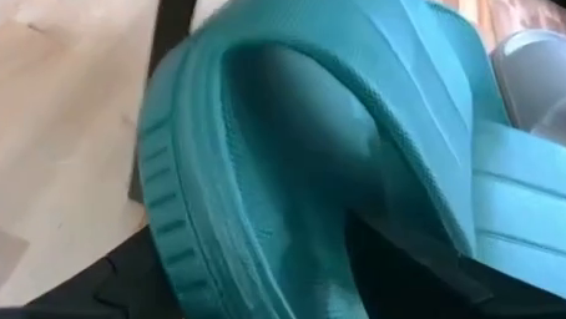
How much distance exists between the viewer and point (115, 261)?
0.068 meters

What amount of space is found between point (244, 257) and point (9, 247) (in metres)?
0.167

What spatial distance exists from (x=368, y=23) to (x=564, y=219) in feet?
0.434

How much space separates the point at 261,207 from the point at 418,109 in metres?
0.050

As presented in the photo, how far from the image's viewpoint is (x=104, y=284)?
2.37 inches

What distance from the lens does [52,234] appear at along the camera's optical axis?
0.630ft

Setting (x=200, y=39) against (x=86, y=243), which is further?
(x=86, y=243)

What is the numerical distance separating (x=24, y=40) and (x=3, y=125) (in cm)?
6.4

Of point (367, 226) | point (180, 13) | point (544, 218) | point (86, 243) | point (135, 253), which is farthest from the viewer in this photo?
point (86, 243)

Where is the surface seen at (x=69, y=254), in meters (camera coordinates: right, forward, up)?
(-0.106, 0.191, -0.047)

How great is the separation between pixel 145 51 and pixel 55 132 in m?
0.087

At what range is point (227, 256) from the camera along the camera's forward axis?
72 millimetres

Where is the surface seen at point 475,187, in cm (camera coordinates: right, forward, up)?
(7.3, 16.3, -1.1)

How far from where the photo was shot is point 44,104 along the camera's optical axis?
0.729 ft

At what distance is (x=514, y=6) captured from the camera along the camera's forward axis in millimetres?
537

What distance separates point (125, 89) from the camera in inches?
9.83

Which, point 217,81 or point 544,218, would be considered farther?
point 544,218

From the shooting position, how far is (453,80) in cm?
14.4

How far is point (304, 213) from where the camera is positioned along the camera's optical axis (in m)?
0.104

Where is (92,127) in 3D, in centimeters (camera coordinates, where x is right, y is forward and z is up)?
(-11.2, 22.8, 1.9)

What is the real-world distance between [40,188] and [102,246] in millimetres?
45

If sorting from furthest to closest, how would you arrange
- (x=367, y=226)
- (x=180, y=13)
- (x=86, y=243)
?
(x=86, y=243)
(x=180, y=13)
(x=367, y=226)

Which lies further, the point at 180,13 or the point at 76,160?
the point at 76,160
